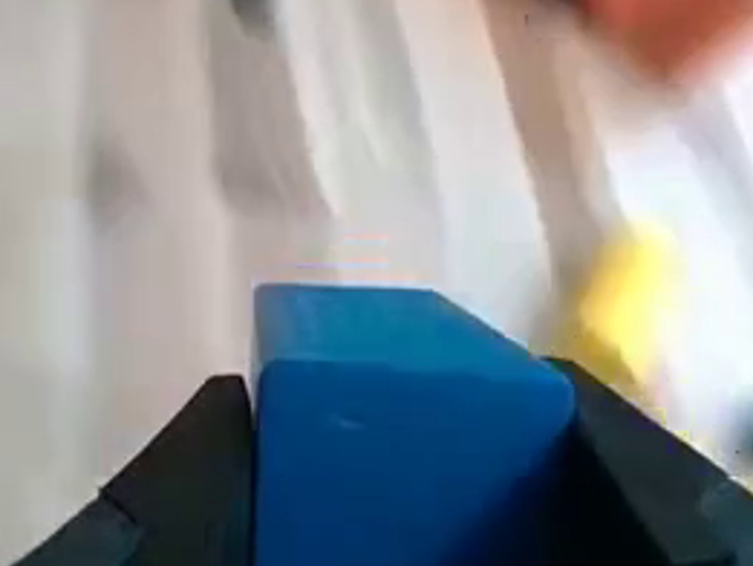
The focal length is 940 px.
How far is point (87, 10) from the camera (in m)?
0.33
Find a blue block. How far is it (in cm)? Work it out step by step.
Position in the image: (414, 414)
Edge pixels: (259, 473), (556, 476)
Size in the image = √((556 - 259)² + (476 - 473)²) = 297 px
Physical size ≈ 2.6 cm
Depth = focal length × physical size / size in the image = 940 × 2.6 / 297 = 8.2 cm
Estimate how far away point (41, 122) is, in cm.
29.9
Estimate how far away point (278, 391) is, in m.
0.08
